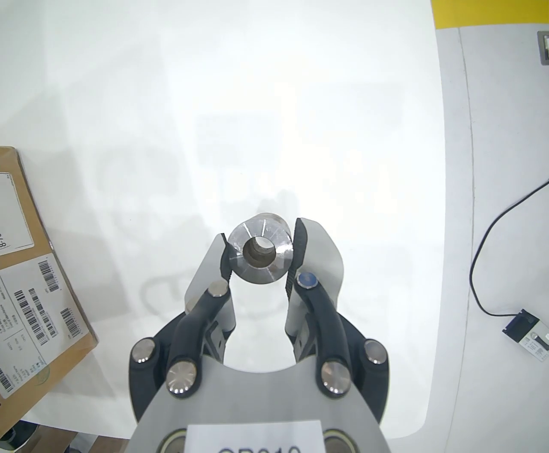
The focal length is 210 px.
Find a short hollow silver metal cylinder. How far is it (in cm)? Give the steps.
Pixel: (245, 241)
Edges: (257, 215), (264, 284)
Apparent size = sqrt((264 - 257)^2 + (284 - 215)^2) = 69 px
Actual size ≈ 3.9 cm
Depth = focal length * actual size / apparent size = 210 * 3.9 / 69 = 11.9 cm
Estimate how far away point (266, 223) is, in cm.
11.4
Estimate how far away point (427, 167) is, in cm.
16.1
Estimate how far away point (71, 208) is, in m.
0.20
